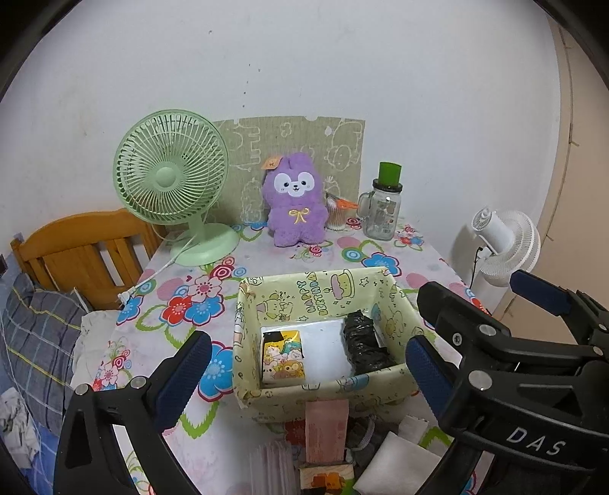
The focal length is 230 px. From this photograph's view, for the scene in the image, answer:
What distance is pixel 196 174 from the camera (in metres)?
0.33

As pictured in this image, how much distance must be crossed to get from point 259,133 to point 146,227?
38.6 cm

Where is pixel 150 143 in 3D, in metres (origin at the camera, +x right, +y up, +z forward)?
(-0.250, 0.195, 0.273)

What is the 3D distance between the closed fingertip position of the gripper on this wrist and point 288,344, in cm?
16.3

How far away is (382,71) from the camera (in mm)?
417

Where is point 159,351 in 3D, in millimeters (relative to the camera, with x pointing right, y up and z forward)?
(-225, -129, 288)

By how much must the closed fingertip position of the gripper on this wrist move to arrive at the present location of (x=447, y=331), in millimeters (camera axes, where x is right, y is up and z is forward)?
(56, 9, -52)

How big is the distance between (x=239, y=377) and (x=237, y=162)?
506mm

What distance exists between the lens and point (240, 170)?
0.54 metres

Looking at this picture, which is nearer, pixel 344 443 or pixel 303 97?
pixel 344 443

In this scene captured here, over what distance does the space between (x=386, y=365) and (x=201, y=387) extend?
23.3 centimetres

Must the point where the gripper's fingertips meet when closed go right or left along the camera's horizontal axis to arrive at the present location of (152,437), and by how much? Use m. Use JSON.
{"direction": "left", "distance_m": 0.043}

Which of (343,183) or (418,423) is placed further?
(343,183)

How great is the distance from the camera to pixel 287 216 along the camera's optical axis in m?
0.49

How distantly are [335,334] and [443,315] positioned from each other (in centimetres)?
24.9

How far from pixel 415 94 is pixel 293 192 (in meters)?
0.45

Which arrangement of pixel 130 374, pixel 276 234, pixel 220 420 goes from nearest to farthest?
pixel 220 420 → pixel 130 374 → pixel 276 234

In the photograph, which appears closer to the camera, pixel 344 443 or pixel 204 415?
pixel 344 443

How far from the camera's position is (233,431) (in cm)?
21.0

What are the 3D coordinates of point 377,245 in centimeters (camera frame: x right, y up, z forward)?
(16.5, 4.9, 53.5)

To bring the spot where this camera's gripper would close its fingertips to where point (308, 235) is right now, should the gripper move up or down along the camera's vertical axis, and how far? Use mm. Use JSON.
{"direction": "up", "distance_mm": 103}

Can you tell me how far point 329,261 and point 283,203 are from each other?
0.16 m

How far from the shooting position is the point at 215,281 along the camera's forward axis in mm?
426

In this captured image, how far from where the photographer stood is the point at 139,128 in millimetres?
250

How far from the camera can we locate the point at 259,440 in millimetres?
204

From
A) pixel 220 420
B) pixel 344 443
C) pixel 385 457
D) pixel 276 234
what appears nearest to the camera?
pixel 385 457

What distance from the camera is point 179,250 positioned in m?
0.47
